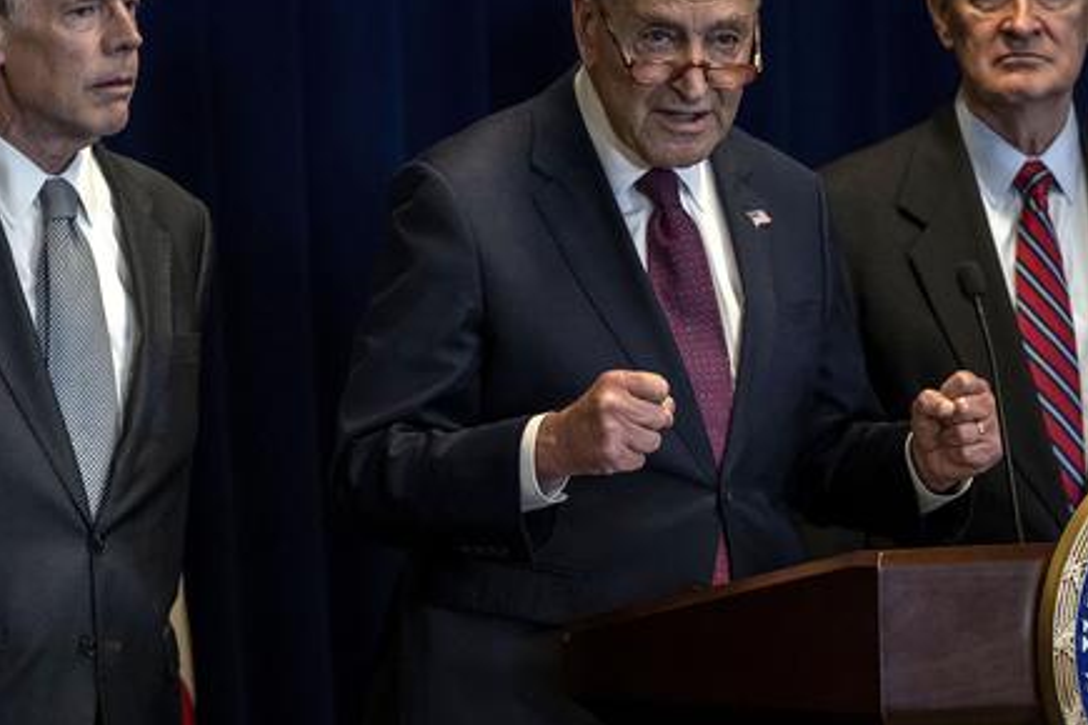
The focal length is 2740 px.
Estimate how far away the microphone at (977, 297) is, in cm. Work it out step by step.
Opposite edges: (966, 261), (1023, 536)
Actual span across the view ≈ 30.7 cm
Span in the image = √((1023 - 966)² + (536 - 261)²) = 281 px
Distance = focal length · actual span / span in the image = 2740 · 30.7 / 281 = 299.4 cm
